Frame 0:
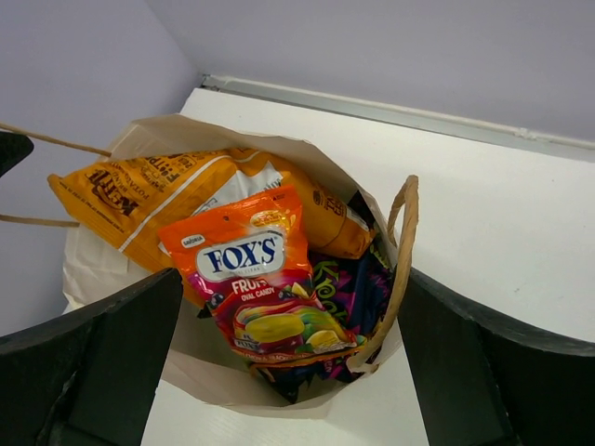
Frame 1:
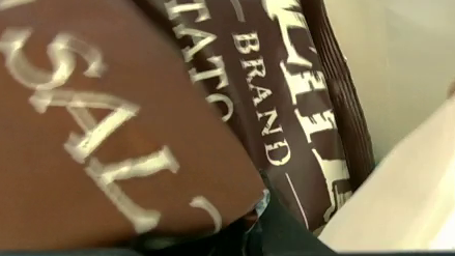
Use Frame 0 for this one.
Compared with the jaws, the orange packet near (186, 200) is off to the left.
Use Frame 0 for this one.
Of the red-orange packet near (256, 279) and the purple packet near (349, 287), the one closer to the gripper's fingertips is the red-orange packet.
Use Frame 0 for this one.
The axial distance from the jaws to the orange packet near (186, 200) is 5 inches.
